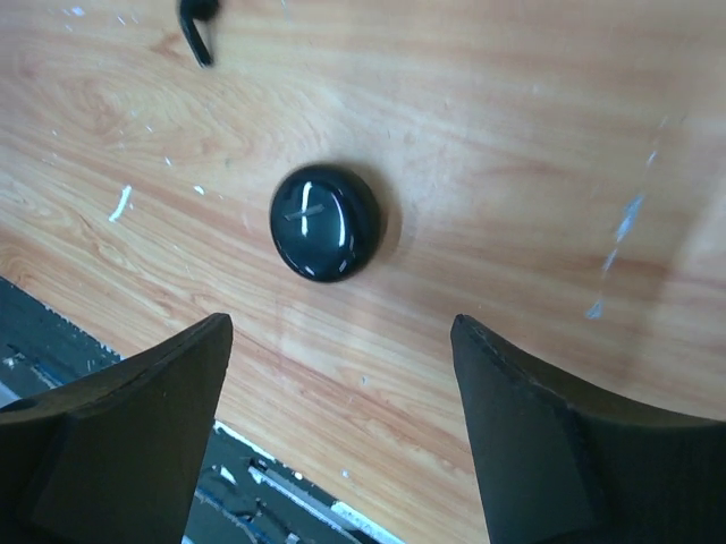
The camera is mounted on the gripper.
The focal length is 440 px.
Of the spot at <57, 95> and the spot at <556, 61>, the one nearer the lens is the spot at <556, 61>.
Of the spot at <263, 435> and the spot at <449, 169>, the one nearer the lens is the spot at <449, 169>.
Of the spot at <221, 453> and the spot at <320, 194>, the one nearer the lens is the spot at <320, 194>.
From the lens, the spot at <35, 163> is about 30.1 centimeters away.
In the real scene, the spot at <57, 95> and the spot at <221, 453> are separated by 24.5 centimeters, point to point.
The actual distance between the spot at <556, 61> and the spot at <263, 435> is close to 22.7 centimeters.
